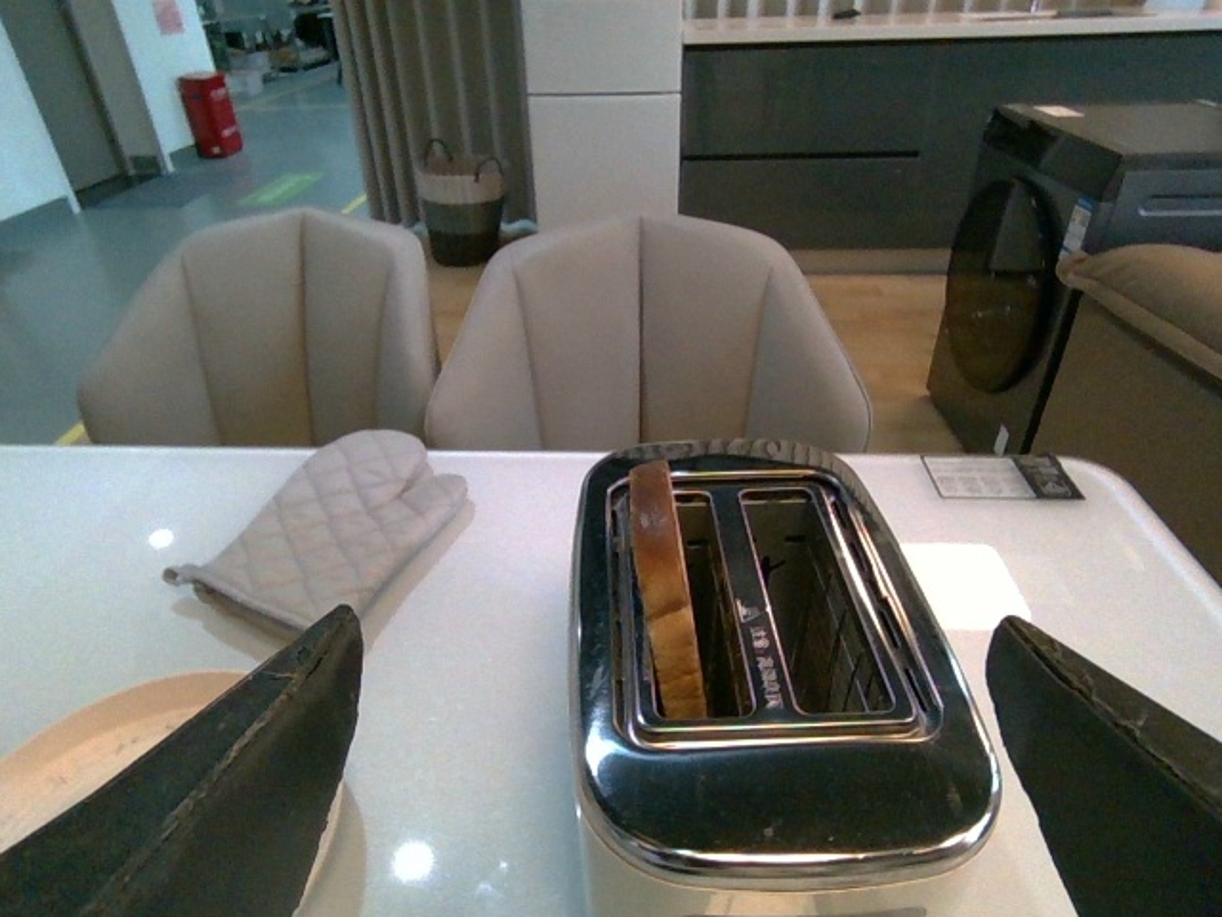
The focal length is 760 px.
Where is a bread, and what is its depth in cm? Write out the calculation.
Position in the image: (663, 583)
Edge pixels: (640, 594), (687, 587)
Size in pixels = √((687 − 640)² + (594 − 587)²) = 48 px
True size ≈ 1.9 cm
Distance = focal length × true size ÷ size in pixels = 760 × 1.9 ÷ 48 = 30.1 cm
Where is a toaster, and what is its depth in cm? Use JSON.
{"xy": [781, 763], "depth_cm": 26.1}
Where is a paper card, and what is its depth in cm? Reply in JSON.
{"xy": [1003, 476], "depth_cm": 72.8}
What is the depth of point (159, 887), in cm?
6.1
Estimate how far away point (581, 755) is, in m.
0.270
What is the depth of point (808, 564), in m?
0.411
